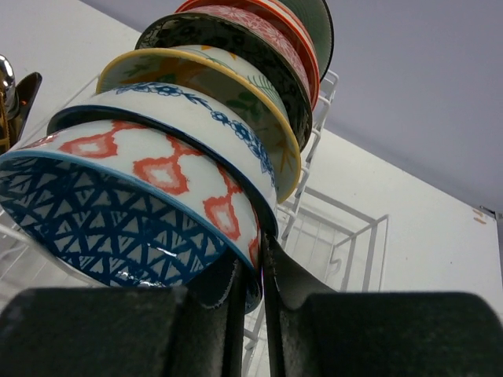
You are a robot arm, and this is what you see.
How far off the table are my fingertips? About 0.290 m
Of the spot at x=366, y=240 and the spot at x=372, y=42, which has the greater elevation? The spot at x=372, y=42
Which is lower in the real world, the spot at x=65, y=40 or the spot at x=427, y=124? The spot at x=65, y=40
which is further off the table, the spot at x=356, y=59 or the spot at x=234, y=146 The spot at x=234, y=146
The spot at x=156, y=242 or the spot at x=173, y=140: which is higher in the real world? The spot at x=173, y=140
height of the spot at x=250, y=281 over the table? About 0.310 m
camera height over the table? About 0.424 m
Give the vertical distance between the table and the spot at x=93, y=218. About 0.259 m
